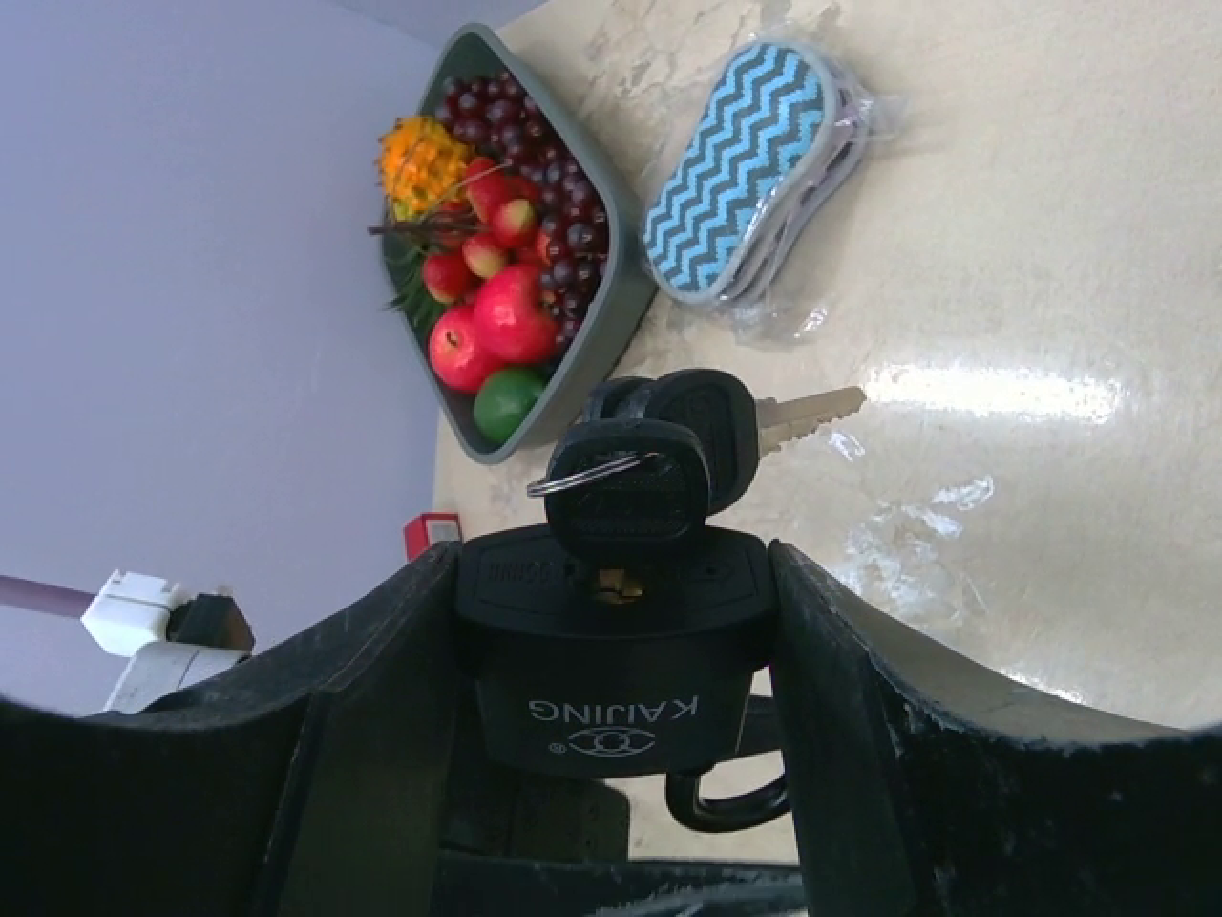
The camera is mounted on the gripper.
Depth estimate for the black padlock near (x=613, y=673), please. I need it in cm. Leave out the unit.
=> 12.4
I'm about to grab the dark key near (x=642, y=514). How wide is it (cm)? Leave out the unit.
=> 2.5
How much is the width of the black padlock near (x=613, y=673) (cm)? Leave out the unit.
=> 5.4
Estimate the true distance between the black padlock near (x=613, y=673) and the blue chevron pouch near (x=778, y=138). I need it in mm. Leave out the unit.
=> 360
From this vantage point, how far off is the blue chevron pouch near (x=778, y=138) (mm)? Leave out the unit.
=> 402
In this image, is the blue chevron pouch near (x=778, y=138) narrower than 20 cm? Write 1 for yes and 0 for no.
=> 1
